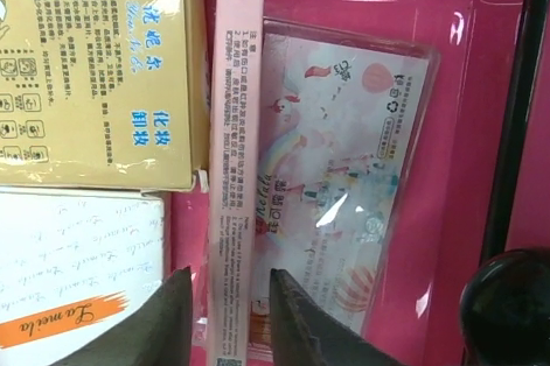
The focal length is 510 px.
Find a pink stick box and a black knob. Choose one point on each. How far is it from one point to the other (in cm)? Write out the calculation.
Pink stick box: at (239, 1), depth ≈ 12.3 cm
Black knob: at (545, 312), depth ≈ 9.6 cm
Gap in the image plane ≈ 9.2 cm
Depth gap = 12.3 − 9.6 = 2.7 cm
Total distance = √(gap in the image plane² + depth gap²) = √(9.2² + 2.7²) = 9.6 cm
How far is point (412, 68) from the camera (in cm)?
15.6
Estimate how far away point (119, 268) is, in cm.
17.6
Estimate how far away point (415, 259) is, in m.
0.189
